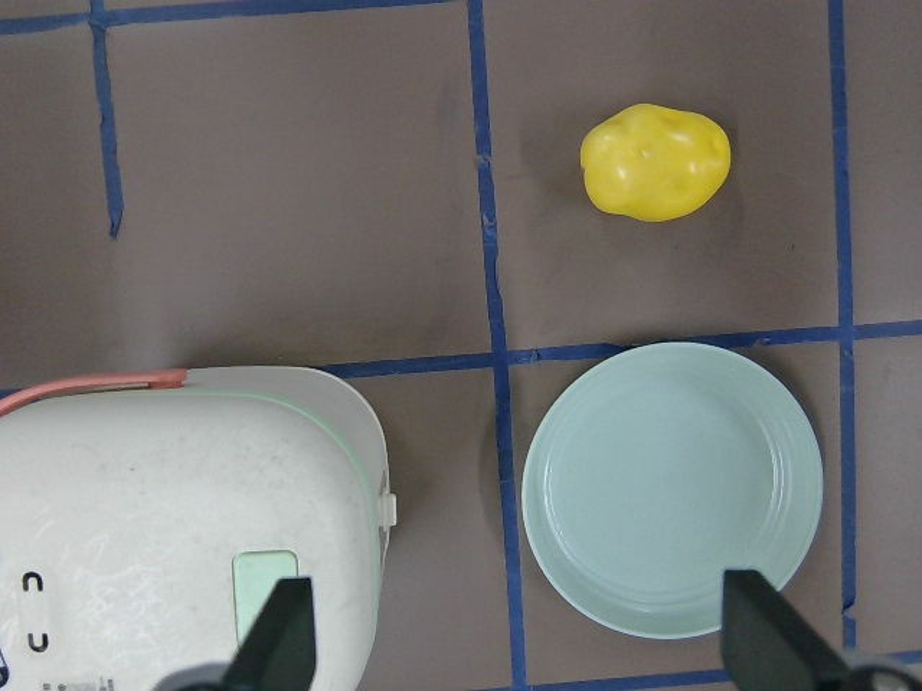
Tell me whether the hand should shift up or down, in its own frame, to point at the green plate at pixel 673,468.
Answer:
down
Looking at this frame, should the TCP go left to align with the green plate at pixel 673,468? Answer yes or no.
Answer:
no
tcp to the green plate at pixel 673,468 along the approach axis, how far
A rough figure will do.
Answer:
29 cm
